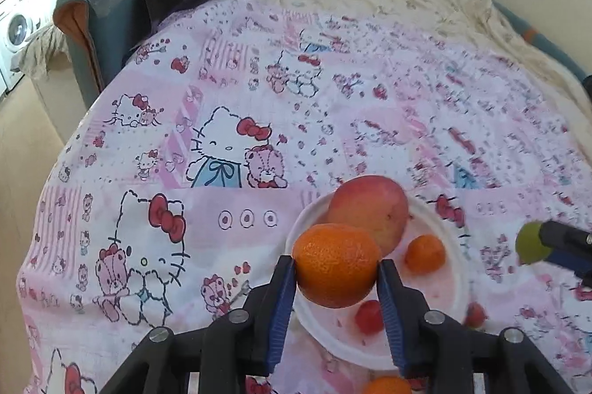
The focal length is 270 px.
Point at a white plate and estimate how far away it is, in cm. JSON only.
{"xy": [445, 288], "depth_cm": 27.3}
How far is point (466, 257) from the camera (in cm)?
30.4
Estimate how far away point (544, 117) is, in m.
0.602
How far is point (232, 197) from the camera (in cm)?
25.7
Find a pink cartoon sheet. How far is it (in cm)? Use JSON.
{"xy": [248, 107], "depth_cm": 33.6}
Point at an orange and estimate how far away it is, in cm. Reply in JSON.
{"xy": [337, 259], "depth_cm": 11.4}
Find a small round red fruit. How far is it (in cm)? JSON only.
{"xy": [369, 317], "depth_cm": 22.5}
